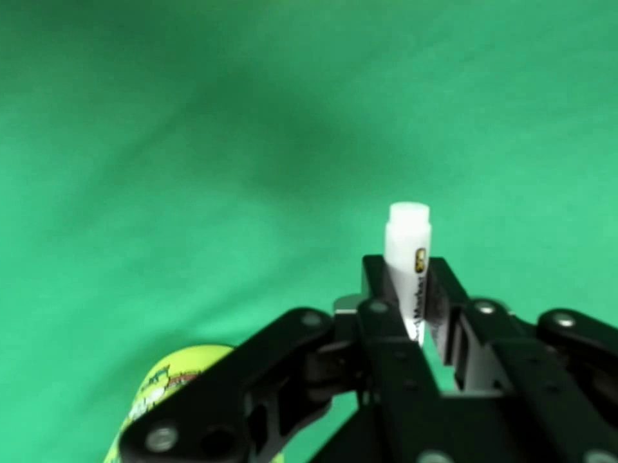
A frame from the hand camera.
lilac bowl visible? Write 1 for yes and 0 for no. 0
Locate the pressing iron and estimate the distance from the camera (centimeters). I can't find the pressing iron in this picture.
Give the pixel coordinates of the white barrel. (408,242)
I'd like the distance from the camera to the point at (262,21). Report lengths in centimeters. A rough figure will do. 22 cm
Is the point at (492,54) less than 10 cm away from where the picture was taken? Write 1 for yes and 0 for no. 0
